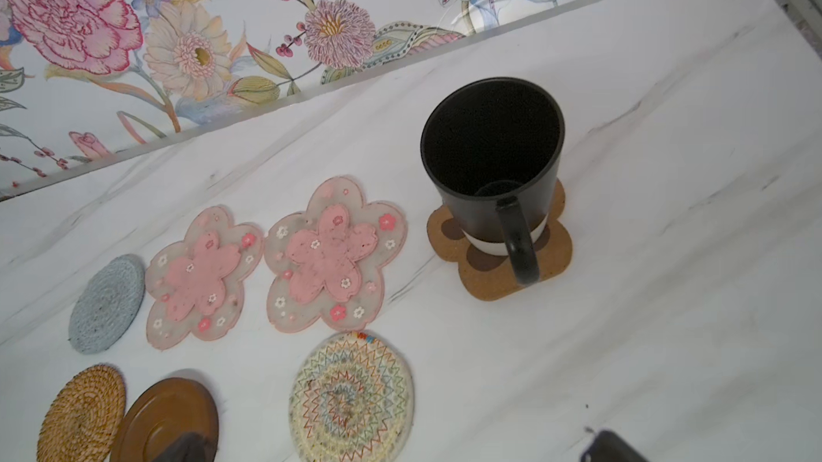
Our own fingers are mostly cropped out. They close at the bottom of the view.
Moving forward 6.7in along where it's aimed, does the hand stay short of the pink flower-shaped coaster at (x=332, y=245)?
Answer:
yep
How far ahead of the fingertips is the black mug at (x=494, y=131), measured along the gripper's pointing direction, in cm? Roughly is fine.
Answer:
Close to 23cm.
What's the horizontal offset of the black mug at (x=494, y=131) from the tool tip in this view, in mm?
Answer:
About 79mm to the right, I think.
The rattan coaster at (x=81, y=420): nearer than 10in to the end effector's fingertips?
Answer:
nope
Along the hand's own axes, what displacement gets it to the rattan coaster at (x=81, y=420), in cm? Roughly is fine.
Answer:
Using the gripper's own axes, the move from the fingertips to the rattan coaster at (x=81, y=420) is 31cm to the left, 25cm down and 21cm forward.
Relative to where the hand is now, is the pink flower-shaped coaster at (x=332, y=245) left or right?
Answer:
Easy: left.
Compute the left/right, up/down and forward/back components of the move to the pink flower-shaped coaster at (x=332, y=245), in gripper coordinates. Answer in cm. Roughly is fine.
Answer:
It's 5cm to the left, 9cm down and 27cm forward.
